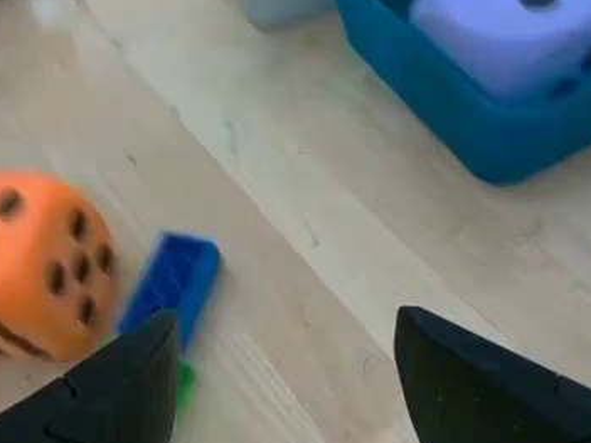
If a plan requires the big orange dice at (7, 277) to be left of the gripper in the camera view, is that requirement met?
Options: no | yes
yes
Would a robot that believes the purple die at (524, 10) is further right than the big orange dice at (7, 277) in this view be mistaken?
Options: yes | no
no
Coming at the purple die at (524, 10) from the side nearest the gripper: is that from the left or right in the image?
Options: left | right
left
